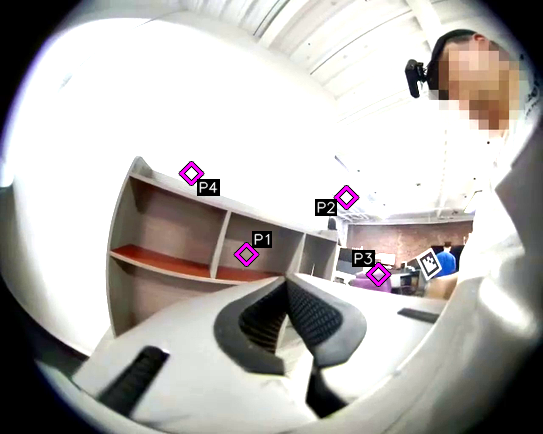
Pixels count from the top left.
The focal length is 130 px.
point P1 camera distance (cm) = 51.9
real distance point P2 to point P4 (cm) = 420.6
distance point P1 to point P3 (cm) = 47.0
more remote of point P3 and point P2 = point P2
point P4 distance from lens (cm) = 41.8
